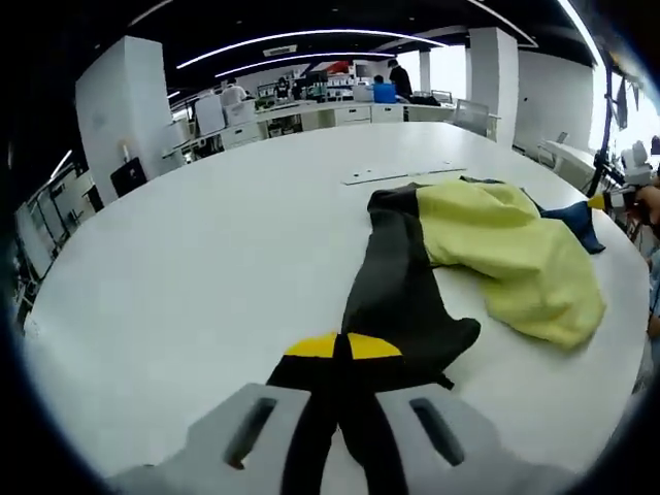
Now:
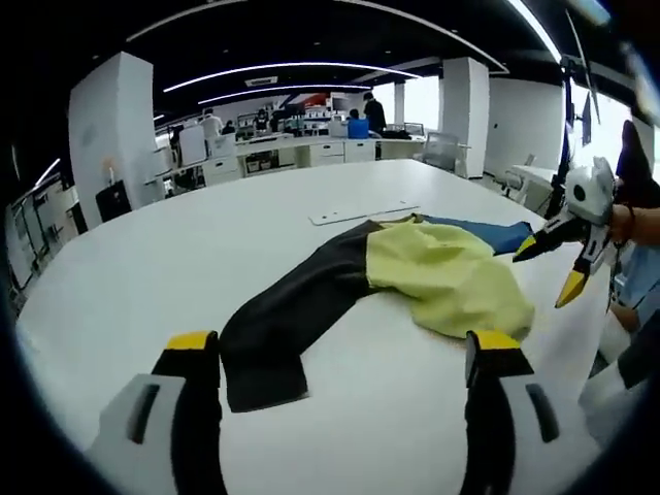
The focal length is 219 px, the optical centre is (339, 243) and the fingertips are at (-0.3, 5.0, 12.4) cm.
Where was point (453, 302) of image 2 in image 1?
[536, 289]
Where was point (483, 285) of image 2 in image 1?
[565, 265]
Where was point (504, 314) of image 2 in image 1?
[585, 309]
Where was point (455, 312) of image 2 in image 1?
[538, 303]
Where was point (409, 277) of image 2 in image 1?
[480, 251]
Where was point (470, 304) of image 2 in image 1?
[556, 293]
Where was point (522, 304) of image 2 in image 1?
[597, 297]
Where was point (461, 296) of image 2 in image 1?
[546, 281]
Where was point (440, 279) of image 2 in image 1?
[517, 255]
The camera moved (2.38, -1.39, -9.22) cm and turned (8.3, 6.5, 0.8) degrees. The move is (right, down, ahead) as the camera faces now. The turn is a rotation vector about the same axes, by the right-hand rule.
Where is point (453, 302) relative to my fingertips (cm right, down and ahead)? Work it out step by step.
Same point in image 1: (536, 289)
Lens distortion: too large to triangulate
Estimated depth: about 23.9 cm
Right of the camera: about 14.2 cm
Down from the camera: about 7.4 cm
From the fingertips = (right, down, depth) - fingertips = (14.2, 7.4, 23.9) - (-0.3, 5.0, 12.4) = (14.5, 2.4, 11.5) cm
Between the fingers? no
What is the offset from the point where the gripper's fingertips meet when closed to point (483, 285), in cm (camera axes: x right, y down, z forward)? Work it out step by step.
Same point in image 1: (565, 265)
Lens distortion: too large to triangulate
Estimated depth: about 23.3 cm
Right of the camera: about 18.5 cm
Down from the camera: about 5.4 cm
From the fingertips = (right, down, depth) - fingertips = (18.5, 5.4, 23.3) - (-0.3, 5.0, 12.4) = (18.8, 0.4, 10.9) cm
Between the fingers? no
